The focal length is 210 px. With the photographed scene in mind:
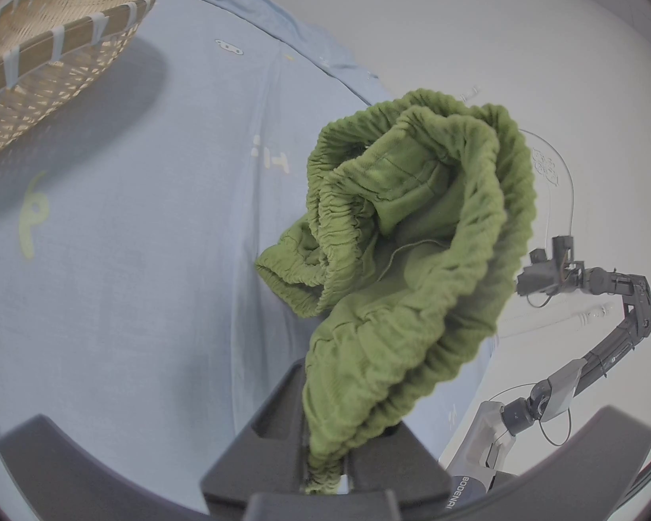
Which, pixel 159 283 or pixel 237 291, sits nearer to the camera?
pixel 159 283

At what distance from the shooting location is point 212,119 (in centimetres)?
14.9

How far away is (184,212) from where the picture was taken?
114 mm

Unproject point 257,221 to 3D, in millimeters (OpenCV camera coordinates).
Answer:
(-53, -30, 152)

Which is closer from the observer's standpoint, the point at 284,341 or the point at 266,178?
the point at 284,341

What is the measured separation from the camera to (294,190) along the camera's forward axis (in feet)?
0.634

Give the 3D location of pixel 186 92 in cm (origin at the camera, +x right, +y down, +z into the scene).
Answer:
(-13.3, -15.9, 13.6)

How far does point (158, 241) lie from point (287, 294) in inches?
3.43

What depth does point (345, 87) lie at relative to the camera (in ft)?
1.673

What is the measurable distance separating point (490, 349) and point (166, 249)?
94.9 centimetres

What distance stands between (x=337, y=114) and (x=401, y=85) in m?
1.661

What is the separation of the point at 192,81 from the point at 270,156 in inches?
4.89

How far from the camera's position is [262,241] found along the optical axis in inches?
5.88

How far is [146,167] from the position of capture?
10.1 cm

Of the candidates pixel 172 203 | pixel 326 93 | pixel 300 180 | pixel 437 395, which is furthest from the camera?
pixel 326 93

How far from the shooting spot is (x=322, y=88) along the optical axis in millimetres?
378

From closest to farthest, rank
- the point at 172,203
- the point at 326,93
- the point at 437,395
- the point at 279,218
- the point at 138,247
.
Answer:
the point at 138,247 < the point at 172,203 < the point at 279,218 < the point at 437,395 < the point at 326,93

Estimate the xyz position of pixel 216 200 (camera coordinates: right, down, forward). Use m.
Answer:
(-0.078, -0.043, 0.133)

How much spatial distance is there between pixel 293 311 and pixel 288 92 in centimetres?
32.5

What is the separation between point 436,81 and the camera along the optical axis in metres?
1.140

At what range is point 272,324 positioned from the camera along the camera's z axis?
5.23 inches

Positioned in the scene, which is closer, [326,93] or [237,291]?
[237,291]

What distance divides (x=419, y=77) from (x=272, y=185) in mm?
1970
